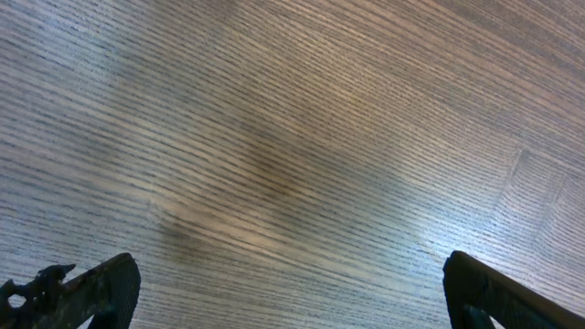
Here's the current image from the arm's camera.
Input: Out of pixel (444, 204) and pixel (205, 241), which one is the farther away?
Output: Pixel (444, 204)
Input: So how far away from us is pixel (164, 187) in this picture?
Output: 12.2 centimeters
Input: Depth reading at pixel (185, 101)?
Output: 12.0 centimeters
